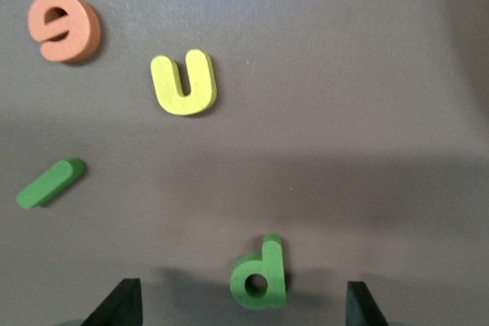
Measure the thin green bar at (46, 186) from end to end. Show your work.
Physical size ~ 3.4 cm
Edge pixels: (21, 206), (81, 159)
Size in pixels = sqrt((81 - 21)**2 + (206 - 159)**2) = 76 px
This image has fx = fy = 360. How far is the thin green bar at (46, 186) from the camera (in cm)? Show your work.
Depth = focal length * physical size / size in pixels = 360 * 3.4 / 76 = 16.1 cm
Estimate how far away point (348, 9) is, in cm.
13.7
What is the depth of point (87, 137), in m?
0.156
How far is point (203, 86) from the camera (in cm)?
14.1
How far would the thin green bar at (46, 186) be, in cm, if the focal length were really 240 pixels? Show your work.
Depth = focal length * physical size / size in pixels = 240 * 3.4 / 76 = 10.7 cm
